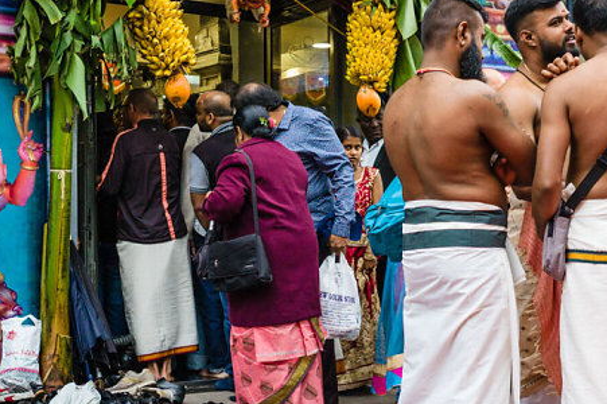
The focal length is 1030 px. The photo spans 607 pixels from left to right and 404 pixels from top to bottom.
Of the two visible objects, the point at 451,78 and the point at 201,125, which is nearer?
the point at 451,78

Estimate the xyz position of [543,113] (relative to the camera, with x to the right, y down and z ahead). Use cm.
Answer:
(90, -33, 383)

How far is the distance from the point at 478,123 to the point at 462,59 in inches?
15.4

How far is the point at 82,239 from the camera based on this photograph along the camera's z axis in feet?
23.4

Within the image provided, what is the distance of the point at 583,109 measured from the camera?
3.74 metres

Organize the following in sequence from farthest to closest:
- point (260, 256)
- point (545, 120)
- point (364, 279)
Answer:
point (364, 279)
point (260, 256)
point (545, 120)

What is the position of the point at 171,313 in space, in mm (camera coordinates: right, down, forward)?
(-906, 764, 7232)

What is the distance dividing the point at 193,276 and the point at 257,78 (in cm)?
278

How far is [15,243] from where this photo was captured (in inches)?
273

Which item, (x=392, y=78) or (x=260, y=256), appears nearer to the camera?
(x=260, y=256)

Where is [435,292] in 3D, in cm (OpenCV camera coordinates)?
(49, 33, 381)

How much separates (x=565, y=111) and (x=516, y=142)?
0.72 ft

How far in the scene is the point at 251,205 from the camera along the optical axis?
5790 millimetres

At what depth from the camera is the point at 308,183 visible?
668cm

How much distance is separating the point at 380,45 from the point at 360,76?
291mm

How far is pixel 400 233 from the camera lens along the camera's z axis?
5041 millimetres

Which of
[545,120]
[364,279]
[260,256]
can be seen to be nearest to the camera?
[545,120]

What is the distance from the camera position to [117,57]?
22.2 ft

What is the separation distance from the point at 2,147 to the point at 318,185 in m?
2.10

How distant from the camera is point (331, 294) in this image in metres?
6.12

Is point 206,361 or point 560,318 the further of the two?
point 206,361

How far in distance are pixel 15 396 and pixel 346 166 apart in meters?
2.41

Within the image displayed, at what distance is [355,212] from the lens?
674cm
